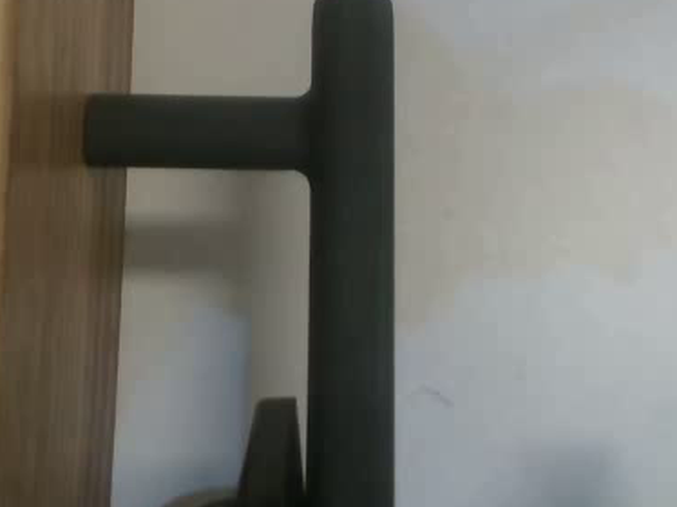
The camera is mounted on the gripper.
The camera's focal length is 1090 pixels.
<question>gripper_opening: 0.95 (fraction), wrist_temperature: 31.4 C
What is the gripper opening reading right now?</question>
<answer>0.95 (fraction)</answer>
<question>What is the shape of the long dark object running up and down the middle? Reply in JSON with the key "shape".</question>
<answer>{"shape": "straight bar with a side post"}</answer>
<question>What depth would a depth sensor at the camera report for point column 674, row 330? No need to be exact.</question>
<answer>roughly 264 mm</answer>
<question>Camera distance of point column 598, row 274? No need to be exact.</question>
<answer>roughly 265 mm</answer>
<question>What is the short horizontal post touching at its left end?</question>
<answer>Its left end meets the wood-grained surface at the left side of the view.</answer>
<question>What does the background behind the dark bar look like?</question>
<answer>It is a pale, off-white surface with uneven beige patches.</answer>
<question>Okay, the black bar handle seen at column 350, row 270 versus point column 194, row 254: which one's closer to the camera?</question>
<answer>the black bar handle seen at column 350, row 270</answer>
